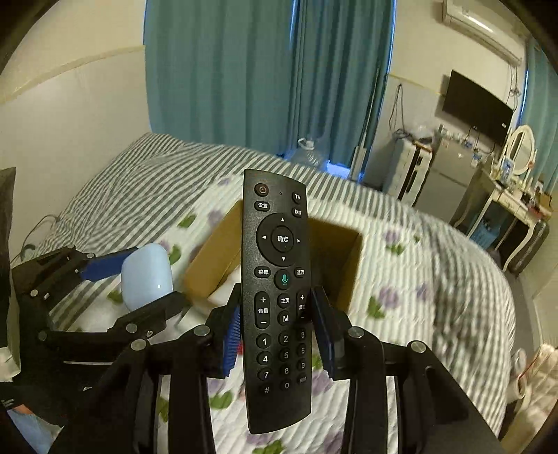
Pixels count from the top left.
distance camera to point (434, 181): 54.3 in
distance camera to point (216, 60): 37.6 in
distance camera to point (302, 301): 4.3 in
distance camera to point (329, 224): 13.6 in
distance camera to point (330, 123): 77.0 in
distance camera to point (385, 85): 56.5 in
